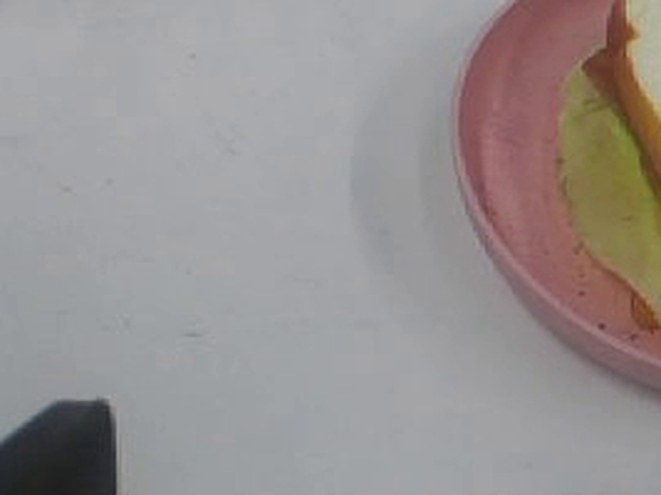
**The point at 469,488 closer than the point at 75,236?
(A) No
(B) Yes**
(B)

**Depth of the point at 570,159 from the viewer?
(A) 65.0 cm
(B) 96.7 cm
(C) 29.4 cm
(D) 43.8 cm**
(D)

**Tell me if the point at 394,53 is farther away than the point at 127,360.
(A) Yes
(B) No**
(A)

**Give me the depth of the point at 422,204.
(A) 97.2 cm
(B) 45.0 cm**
(B)

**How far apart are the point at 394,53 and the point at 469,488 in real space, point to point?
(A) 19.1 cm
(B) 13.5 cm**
(A)

